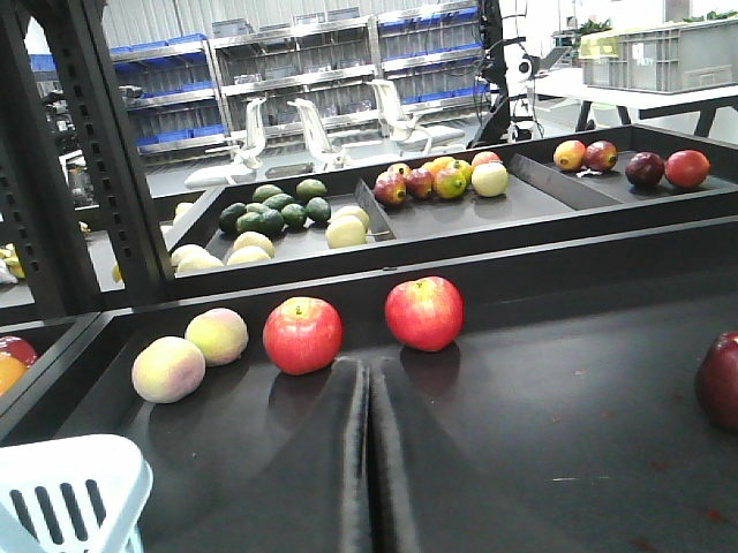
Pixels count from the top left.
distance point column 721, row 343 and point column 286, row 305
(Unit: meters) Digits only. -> 0.464
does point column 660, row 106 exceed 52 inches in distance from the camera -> yes
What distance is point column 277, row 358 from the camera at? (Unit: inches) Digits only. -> 27.3
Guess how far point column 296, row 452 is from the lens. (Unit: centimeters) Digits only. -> 8.1
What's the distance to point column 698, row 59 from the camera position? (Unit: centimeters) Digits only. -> 196.5
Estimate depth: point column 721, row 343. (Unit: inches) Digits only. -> 19.9
